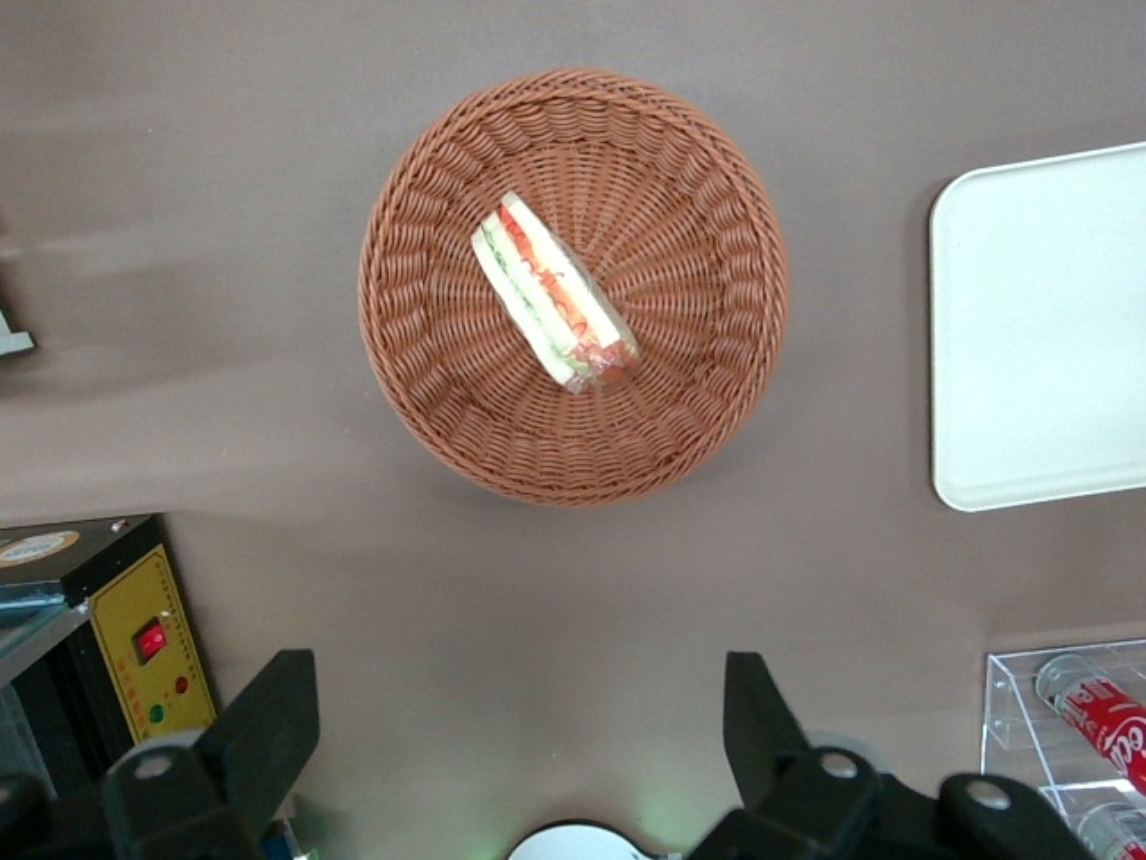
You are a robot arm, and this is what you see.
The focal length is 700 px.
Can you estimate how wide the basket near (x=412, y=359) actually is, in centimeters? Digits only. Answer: 28.9
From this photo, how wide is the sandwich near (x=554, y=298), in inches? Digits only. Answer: 2.1
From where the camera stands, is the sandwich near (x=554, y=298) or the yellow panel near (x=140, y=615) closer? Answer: sandwich
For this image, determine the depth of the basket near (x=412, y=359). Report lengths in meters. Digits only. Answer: 0.505
